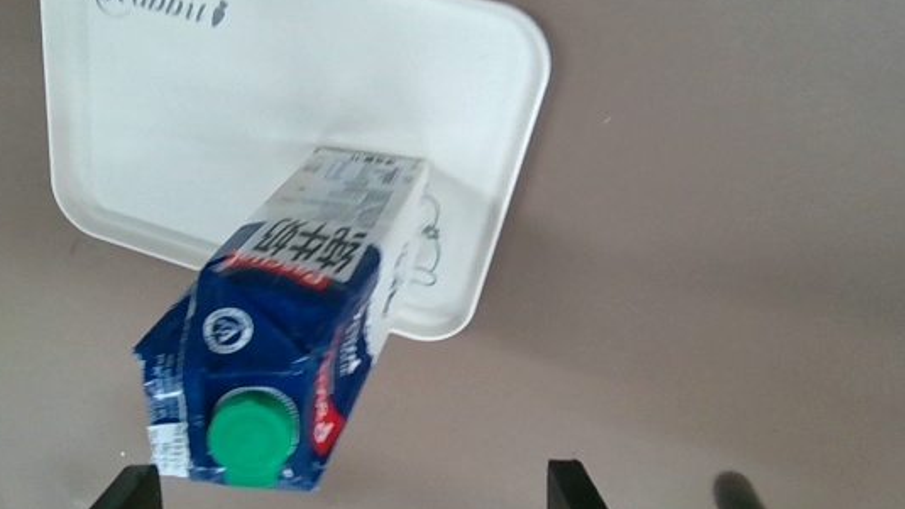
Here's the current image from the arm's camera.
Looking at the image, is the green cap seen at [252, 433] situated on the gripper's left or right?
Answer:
Left.
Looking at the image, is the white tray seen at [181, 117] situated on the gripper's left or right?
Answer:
Left.
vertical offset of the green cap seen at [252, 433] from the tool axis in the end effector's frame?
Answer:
Down by 2.1 centimeters.
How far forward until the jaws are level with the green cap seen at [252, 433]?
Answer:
7.1 centimeters.
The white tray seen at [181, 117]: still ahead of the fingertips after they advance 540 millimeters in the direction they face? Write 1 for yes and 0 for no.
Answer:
0
